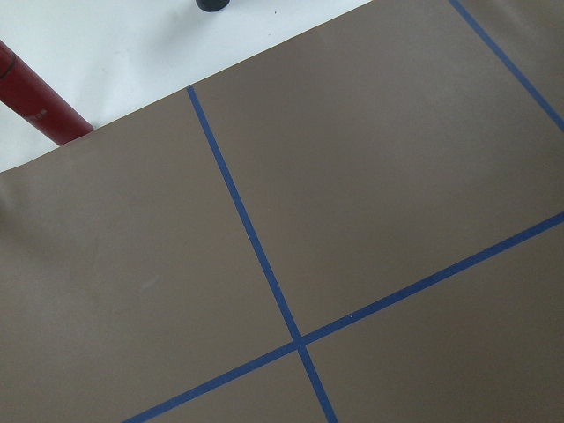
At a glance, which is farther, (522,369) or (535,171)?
(535,171)

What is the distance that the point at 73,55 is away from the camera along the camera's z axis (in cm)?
73.7

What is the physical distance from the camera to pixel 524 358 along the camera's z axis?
0.418 metres

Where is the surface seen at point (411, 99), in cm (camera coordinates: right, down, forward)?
(17.0, -15.1, 53.9)

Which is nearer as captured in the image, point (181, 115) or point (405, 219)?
point (405, 219)

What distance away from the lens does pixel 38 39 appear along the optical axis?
765 millimetres

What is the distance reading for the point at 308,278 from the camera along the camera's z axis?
0.479 m

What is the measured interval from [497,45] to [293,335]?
46.4 cm

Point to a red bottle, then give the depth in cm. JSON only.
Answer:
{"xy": [35, 100], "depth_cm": 54.8}

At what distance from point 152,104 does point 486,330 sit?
0.520 metres

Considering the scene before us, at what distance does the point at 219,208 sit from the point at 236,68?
21.8cm

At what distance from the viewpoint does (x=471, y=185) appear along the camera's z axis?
19.22 inches

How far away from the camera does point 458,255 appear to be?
0.463 metres

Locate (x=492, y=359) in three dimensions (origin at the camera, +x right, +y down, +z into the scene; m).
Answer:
(0.217, 0.150, 0.422)

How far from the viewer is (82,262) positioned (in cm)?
52.9

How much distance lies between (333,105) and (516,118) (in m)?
0.229

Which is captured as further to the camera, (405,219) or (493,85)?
(493,85)

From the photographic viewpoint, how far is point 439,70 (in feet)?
1.797
